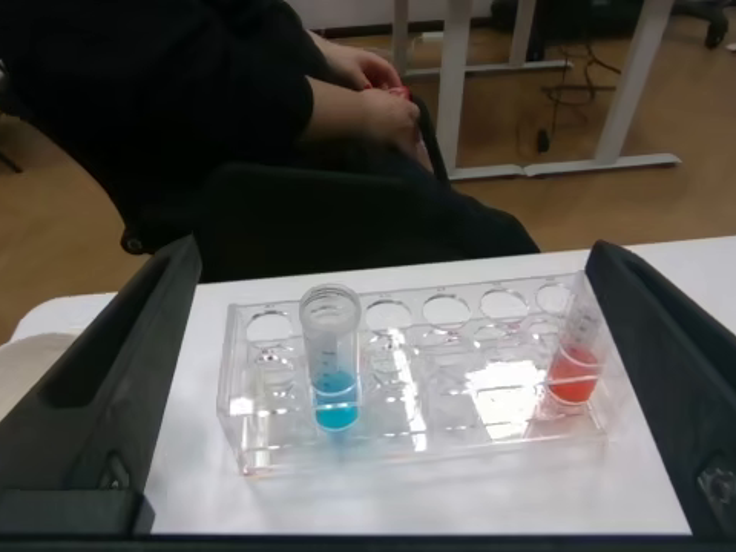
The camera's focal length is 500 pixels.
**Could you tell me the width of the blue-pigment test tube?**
I'd say 2.7 cm.

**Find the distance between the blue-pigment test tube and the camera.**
Maybe 25.0 cm.

